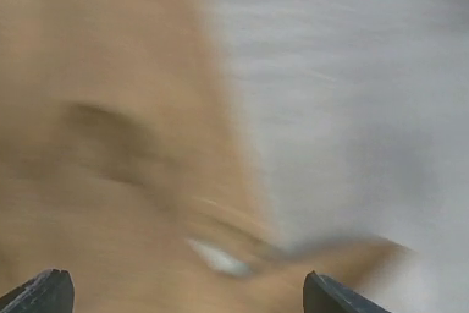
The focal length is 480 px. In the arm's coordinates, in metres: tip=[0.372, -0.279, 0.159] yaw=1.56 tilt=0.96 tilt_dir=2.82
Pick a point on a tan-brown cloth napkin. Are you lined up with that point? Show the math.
Tan-brown cloth napkin: pixel (18, 116)
Where the gripper would land if lowered straight down: (93, 262)
Offset right in the picture ~ -0.041 m
Offset up in the picture ~ 0.080 m
Picture right, in the arm's axes = (cos(yaw), sin(yaw)) = (cos(1.56), sin(1.56)) = (0.011, 1.000)
Picture up, in the arm's axes = (-sin(yaw), cos(yaw)) = (-1.000, 0.011)
Move = offset right * picture right + offset up * picture up = -0.041 * (0.011, 1.000) + 0.080 * (-1.000, 0.011) = (-0.080, -0.040) m
Target = tip + move = (0.372, -0.279) + (-0.080, -0.040) = (0.292, -0.319) m
Distance to move = sqrt((-0.080)**2 + (-0.040)**2) = 0.089 m
Lined up (within 0.02 m)? 0.089 >= 0.02, so no
